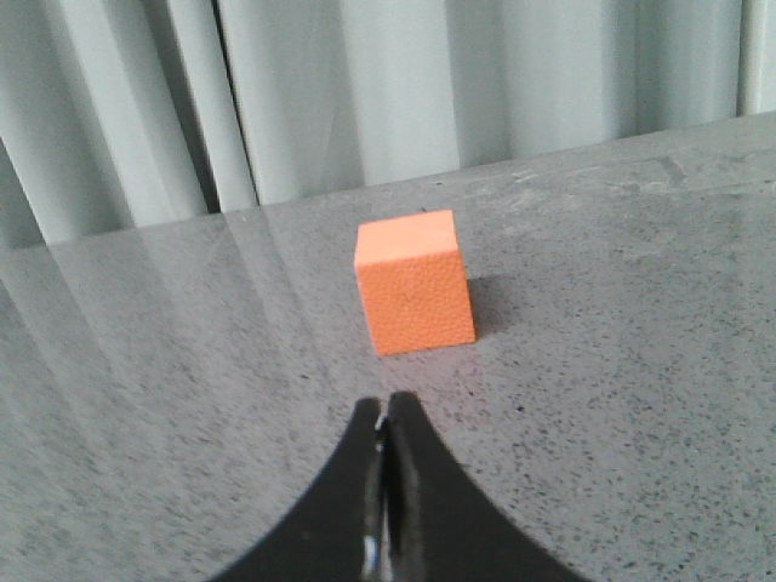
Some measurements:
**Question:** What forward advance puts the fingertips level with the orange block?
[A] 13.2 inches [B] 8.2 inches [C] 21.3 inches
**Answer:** B

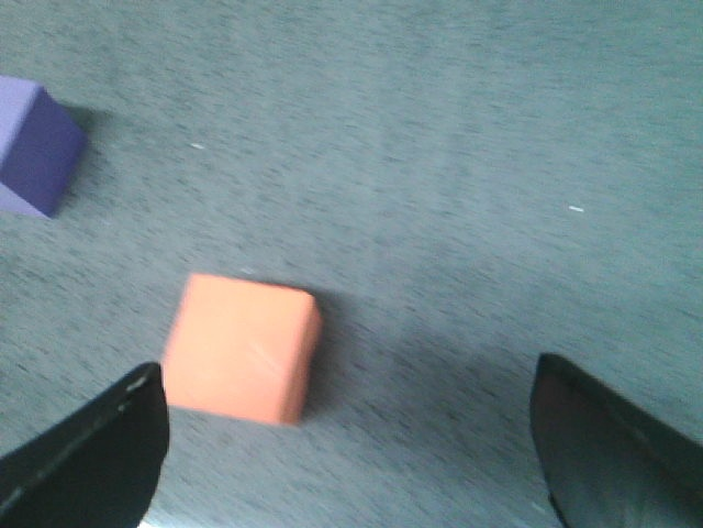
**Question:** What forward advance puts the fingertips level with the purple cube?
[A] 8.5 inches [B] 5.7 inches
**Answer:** A

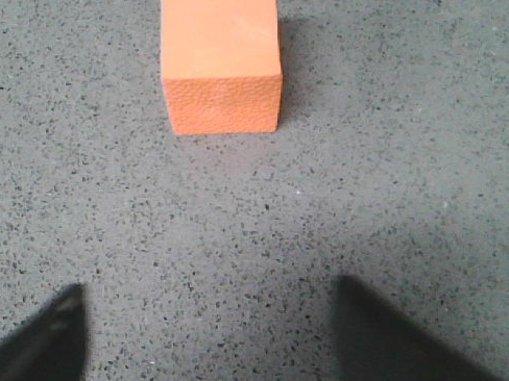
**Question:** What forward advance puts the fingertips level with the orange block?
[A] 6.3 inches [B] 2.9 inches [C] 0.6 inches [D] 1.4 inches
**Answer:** A

